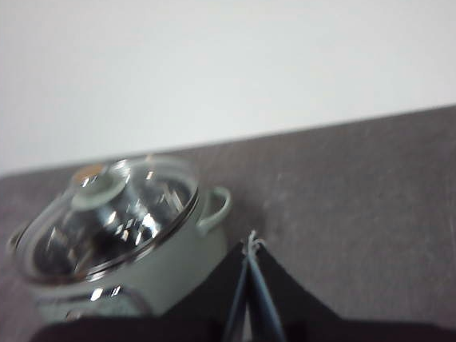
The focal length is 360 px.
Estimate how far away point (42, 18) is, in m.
0.753
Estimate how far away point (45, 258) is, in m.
0.457
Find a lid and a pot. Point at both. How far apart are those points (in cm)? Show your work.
Lid: at (124, 204), depth ≈ 50.5 cm
Pot: at (131, 238), depth ≈ 51.4 cm
Offset in the image plane ≈ 4.9 cm
Depth offset = 51.4 − 50.5 = 0.9 cm
Total distance = √(offset in the image plane² + depth offset²) = √(4.9² + 0.9²) = 5.0 cm
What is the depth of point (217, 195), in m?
0.458
